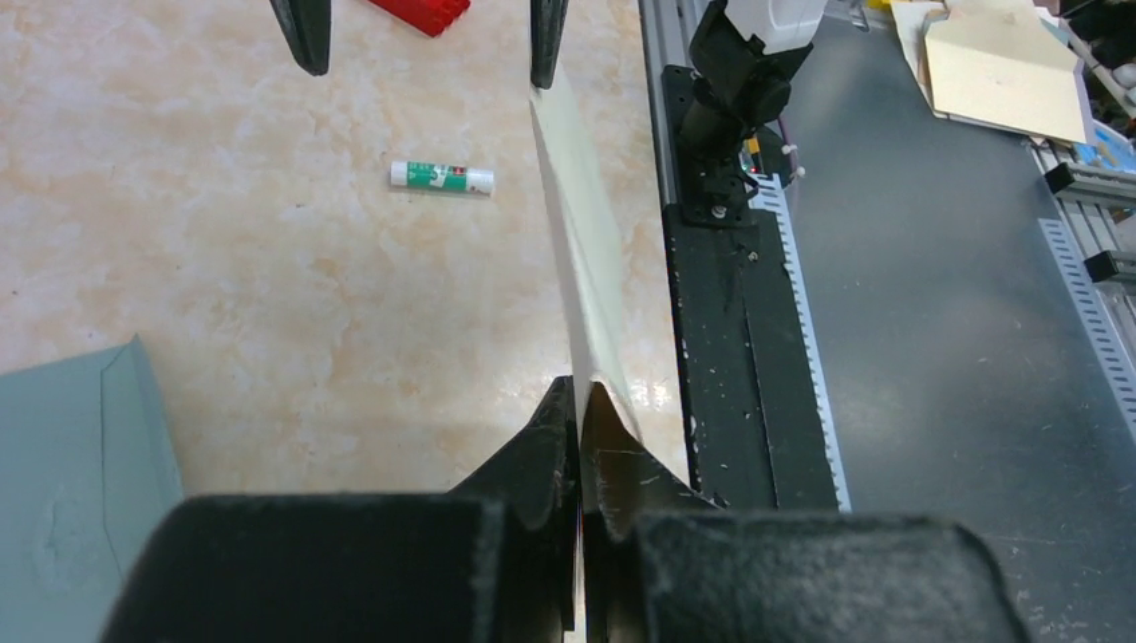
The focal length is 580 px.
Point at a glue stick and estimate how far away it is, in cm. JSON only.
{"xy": [444, 177], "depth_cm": 47.1}
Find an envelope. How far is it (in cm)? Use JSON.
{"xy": [67, 457], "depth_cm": 33.9}
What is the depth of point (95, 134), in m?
0.43
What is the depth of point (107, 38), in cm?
46.4
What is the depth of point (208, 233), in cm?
41.8
